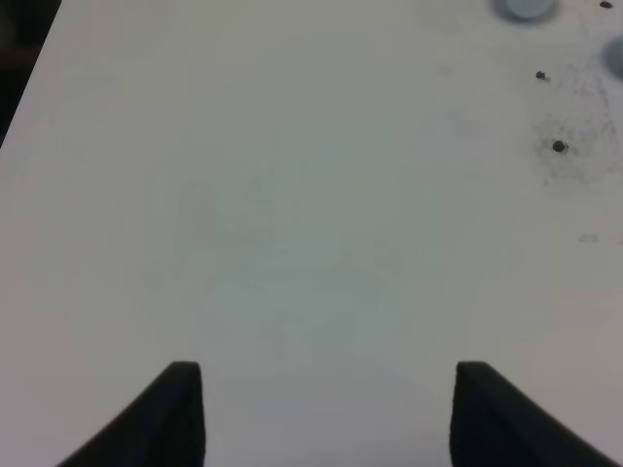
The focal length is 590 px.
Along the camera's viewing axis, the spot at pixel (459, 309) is 37.3 cm out.
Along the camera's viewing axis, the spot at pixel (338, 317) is 37.3 cm out.
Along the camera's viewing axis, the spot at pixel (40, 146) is 46.7 cm out.
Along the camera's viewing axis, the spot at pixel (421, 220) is 41.1 cm out.
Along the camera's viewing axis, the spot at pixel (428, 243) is 40.1 cm out.
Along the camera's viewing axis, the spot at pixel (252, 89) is 49.0 cm out.
